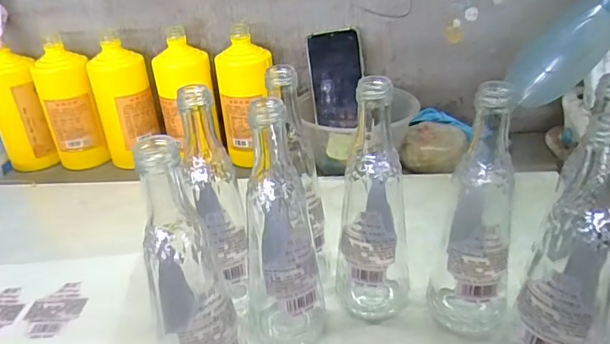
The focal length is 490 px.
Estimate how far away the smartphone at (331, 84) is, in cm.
71.2
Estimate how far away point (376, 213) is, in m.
0.388
